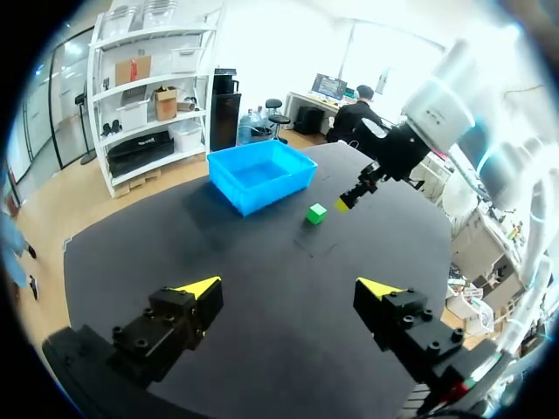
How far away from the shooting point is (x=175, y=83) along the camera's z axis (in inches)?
50.56

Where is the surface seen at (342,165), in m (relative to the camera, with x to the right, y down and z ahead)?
(0.210, -0.184, 0.665)

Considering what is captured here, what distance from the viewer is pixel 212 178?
417 millimetres

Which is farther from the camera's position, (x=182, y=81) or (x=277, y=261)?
(x=182, y=81)

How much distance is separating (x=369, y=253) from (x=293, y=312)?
21.5 centimetres

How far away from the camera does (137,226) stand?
0.938 feet

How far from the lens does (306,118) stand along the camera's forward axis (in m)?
2.63

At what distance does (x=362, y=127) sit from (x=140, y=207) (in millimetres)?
472

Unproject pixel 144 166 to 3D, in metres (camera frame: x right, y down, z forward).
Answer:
(-1.335, -0.441, 1.289)

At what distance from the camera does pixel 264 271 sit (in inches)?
11.55

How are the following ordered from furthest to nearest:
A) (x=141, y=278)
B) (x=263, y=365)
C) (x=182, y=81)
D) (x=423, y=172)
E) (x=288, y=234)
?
(x=423, y=172), (x=182, y=81), (x=288, y=234), (x=141, y=278), (x=263, y=365)

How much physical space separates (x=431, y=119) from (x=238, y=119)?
2.12 m

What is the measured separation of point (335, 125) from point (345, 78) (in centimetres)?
180.1

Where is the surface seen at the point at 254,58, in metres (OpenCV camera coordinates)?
(-0.423, -1.969, 1.694)

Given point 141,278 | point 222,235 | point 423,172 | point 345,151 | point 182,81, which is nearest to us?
point 141,278

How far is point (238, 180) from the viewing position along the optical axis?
1.469 feet

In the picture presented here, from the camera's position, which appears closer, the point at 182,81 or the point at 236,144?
the point at 182,81

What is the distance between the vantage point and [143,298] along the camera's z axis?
0.20 m

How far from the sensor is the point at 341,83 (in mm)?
2301

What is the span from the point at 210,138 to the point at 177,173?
1.890 feet

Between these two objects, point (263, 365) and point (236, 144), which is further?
point (236, 144)

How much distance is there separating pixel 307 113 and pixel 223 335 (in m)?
2.97

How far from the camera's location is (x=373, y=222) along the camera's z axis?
1.483 feet
